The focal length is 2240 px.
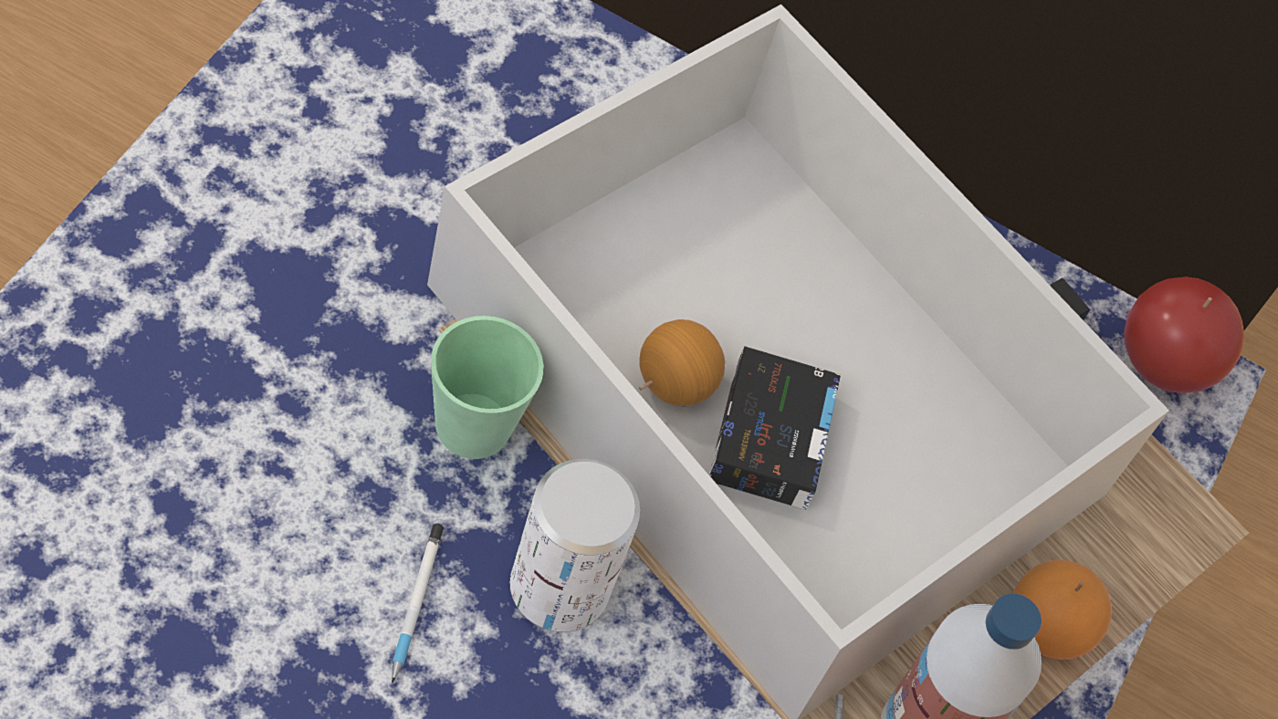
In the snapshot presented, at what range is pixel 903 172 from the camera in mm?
1569

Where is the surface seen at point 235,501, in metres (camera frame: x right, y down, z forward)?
(-0.263, 0.093, 1.461)

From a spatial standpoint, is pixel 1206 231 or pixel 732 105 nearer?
pixel 732 105

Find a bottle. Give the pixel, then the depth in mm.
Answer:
(973,664), 1330 mm

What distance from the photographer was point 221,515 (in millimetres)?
1453

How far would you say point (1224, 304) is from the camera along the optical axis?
5.224 feet

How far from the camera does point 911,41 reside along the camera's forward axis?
1.956m

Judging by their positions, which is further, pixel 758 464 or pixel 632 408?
pixel 758 464

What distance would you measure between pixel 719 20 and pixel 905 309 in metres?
0.524

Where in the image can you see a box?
(775, 428)

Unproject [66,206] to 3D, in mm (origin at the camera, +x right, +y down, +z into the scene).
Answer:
(-583, -156, 2278)

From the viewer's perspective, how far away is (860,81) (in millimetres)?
2025

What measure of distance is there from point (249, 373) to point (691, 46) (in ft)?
2.412

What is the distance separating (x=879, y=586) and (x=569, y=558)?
25.3cm

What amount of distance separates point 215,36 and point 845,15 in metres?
0.784

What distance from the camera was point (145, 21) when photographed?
2.416 meters

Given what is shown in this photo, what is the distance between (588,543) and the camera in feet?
4.437

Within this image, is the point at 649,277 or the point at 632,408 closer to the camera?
the point at 632,408

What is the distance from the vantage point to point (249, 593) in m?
1.429
